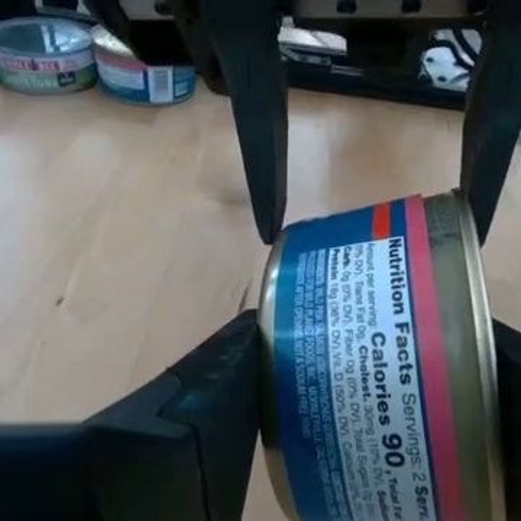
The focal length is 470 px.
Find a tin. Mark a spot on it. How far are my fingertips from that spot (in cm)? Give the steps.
Where the fingertips would meet: at (357, 340), depth ≈ 10.9 cm
Tin: at (381, 414), depth ≈ 8.5 cm
Ahead = object depth - fingertip depth = 8.5 - 10.9 = -2.4 cm
Right of the fingertips ≈ 0.2 cm
Down from the fingertips ≈ 0.9 cm
Total distance = √(ahead² + right² + down²) = √((-2.4)² + 0.2² + 0.9²) = 2.6 cm
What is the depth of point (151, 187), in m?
0.313
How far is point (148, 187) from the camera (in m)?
0.313
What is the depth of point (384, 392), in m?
0.085
